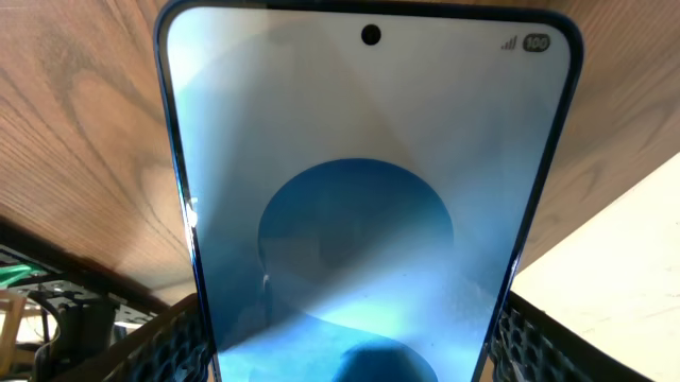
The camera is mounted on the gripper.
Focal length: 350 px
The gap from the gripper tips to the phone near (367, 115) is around 57 millimeters.
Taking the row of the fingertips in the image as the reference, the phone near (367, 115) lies above it.
